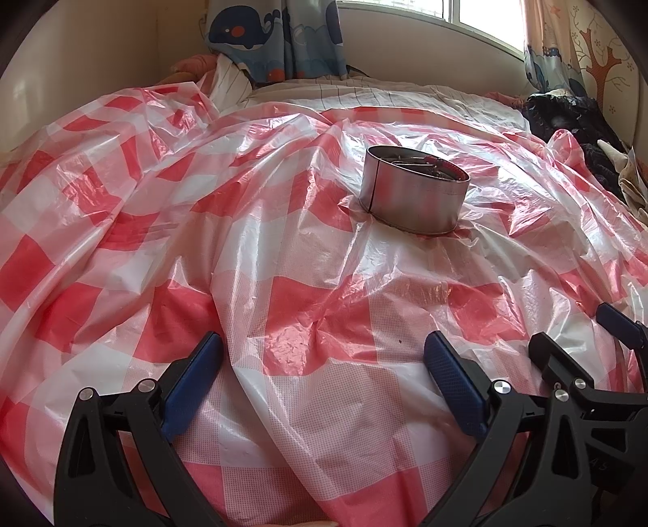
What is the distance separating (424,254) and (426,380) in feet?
0.341

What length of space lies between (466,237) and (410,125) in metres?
0.403

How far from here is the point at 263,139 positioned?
12.04 inches

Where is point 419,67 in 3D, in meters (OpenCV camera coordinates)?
(0.448, -0.902, 0.821)

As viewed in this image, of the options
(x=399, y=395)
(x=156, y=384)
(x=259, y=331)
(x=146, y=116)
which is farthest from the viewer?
(x=146, y=116)

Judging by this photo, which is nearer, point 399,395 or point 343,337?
point 399,395

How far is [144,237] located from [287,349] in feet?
0.549

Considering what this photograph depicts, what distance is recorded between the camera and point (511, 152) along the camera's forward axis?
1.164 ft

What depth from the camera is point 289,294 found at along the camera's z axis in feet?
0.444

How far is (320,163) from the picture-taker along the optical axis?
0.229 m

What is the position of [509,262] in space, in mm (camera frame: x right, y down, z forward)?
(156, -1, 165)

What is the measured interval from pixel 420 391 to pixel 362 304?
56 mm

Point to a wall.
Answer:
[81, 61]

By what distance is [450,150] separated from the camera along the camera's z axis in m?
0.316

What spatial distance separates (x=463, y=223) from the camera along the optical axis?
20.1cm

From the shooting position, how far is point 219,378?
3.86 inches

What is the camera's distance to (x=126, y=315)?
0.118m

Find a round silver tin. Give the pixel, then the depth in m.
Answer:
(413,191), 0.176 m

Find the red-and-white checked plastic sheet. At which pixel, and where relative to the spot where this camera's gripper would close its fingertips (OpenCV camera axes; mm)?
[283, 259], offset (-24, -38, 24)

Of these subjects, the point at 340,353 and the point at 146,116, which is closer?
the point at 340,353
